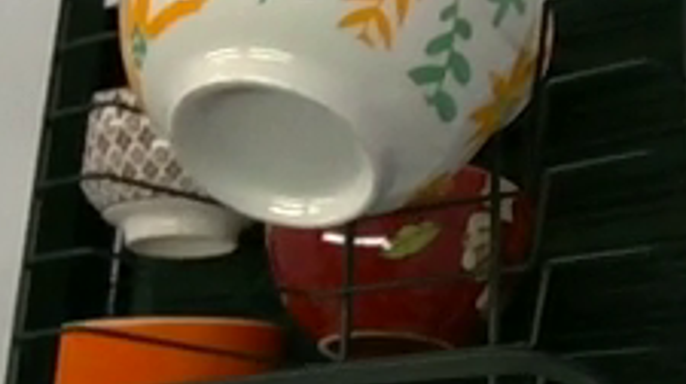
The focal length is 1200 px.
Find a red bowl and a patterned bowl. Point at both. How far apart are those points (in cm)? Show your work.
Red bowl: at (425, 257), depth ≈ 46.5 cm
Patterned bowl: at (330, 22), depth ≈ 26.7 cm
Offset in the image plane ≈ 5.5 cm
Depth offset = 46.5 - 26.7 = 19.8 cm
Straight-line distance = √(offset in the image plane² + depth offset²) = √(5.5² + 19.8²) = 20.5 cm
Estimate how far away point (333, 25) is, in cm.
26.8
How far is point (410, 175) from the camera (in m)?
0.30
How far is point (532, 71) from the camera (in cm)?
31.1
